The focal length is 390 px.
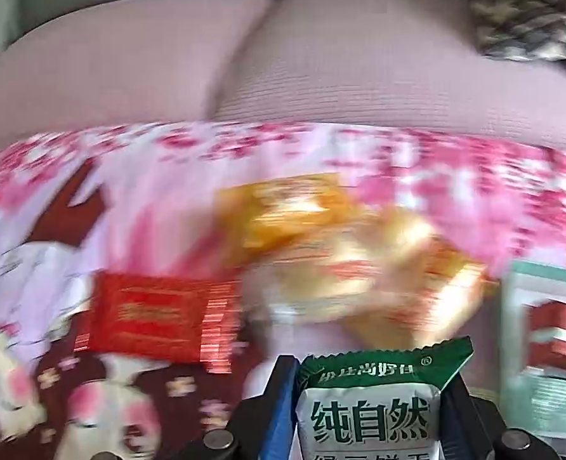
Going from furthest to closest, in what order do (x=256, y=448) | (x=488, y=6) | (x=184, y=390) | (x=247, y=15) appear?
(x=247, y=15) > (x=488, y=6) > (x=184, y=390) > (x=256, y=448)

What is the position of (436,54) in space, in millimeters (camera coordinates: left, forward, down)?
(-195, 459, -242)

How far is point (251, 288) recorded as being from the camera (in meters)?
0.24

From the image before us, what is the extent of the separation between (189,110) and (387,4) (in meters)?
0.41

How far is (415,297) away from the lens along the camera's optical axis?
214 millimetres

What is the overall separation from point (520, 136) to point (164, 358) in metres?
0.43

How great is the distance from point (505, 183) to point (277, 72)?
0.995 feet

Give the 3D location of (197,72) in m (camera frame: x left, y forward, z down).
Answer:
(0.129, 0.517, -0.224)

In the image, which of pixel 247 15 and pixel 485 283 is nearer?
pixel 485 283

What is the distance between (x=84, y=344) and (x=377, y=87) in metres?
0.39

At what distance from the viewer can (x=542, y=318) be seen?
0.21 metres

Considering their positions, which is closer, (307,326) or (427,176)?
(307,326)

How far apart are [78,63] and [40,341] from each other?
1.664ft

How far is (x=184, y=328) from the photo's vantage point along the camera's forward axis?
23.6 centimetres

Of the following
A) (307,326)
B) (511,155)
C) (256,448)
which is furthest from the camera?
(511,155)

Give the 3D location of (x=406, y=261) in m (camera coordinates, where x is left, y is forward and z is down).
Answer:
(-0.084, 0.257, 0.021)

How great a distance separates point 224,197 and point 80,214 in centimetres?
14.4

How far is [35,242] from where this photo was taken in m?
0.30

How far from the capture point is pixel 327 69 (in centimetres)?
45.6

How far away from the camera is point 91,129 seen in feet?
1.38

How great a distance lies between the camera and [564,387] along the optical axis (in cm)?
17.4

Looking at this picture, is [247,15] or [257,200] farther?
[247,15]

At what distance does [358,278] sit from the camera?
0.675 ft
